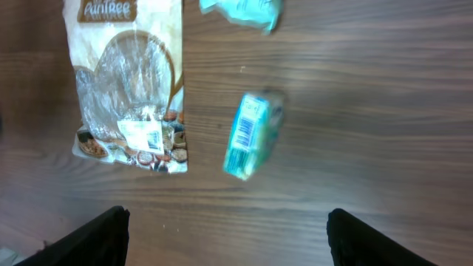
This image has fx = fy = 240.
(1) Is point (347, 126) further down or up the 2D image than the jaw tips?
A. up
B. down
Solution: A
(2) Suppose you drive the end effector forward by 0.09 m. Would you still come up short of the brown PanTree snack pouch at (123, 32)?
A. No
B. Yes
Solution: B
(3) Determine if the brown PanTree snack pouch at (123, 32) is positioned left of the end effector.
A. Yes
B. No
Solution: A
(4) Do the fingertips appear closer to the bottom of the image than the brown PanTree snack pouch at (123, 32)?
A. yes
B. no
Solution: A
